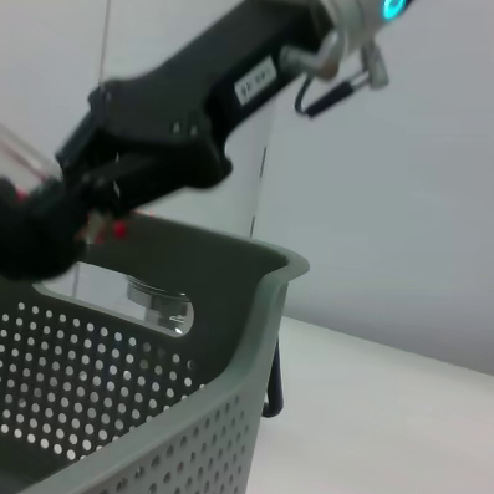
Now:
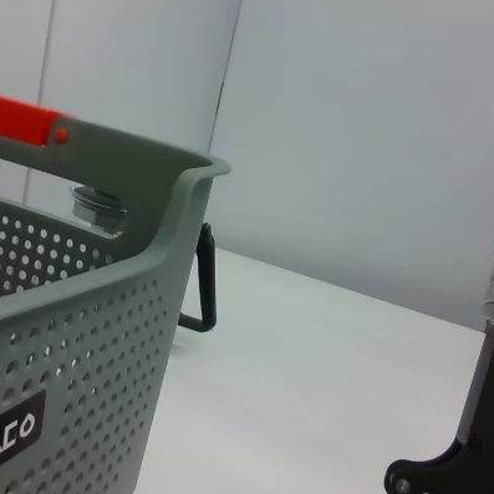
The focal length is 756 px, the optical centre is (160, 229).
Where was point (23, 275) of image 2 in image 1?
[83, 376]
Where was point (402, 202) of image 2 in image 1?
[462, 259]
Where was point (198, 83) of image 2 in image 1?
[241, 148]
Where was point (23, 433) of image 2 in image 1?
out of view
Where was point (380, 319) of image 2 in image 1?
[449, 387]
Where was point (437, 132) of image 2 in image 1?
out of view
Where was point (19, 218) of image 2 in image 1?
[77, 316]
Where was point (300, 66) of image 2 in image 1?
[344, 124]
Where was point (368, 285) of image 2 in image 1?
[431, 347]
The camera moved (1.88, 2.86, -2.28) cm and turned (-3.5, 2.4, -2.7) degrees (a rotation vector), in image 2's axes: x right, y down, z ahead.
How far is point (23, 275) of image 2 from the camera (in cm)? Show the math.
In image 1: (83, 376)
Lens distortion: small
Corrected for the turn = (83, 376) rotated by (3.5, -2.4, 2.7) degrees = (46, 325)
Shift in y = 325 − 275 = 50 px
Pixels from centre = 325 − 229 = 96 px
Depth = (focal length × move down − pixels from centre × move ahead) ÷ shift = (756 × 2.86 − 96 × (-2.28)) ÷ 50 = (2162.16 − (-218.88)) ÷ 50 = 2381.04 ÷ 50 = 47.6 cm
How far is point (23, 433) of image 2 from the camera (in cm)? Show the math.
In image 1: out of view, so can't triangulate
Estimated depth ≈ 27.8 cm
